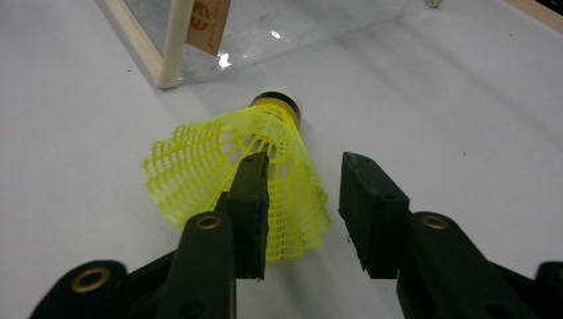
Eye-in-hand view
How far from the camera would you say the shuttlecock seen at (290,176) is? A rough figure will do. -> About 11 centimetres.
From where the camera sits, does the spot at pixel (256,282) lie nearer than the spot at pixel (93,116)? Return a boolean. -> true
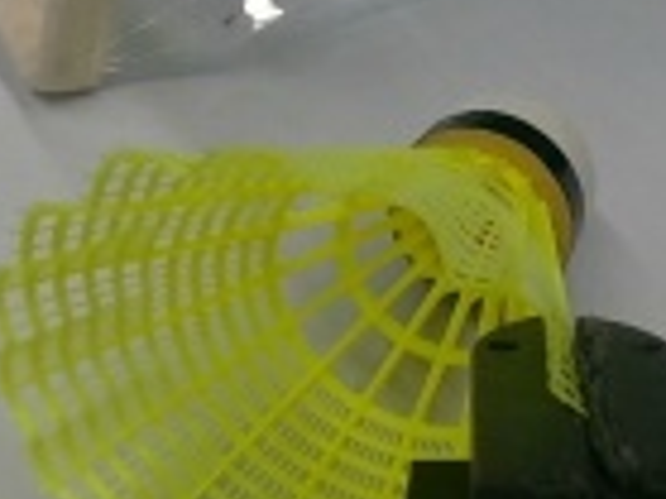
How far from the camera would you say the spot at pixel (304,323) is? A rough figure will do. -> About 13 centimetres.
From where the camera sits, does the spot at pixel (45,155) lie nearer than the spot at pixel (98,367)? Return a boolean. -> false
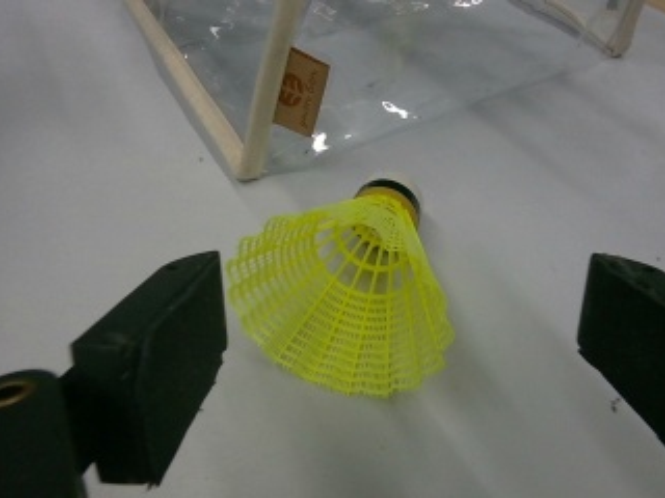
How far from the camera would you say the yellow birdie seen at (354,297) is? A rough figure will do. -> About 16 centimetres.
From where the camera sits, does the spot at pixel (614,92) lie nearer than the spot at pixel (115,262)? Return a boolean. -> false
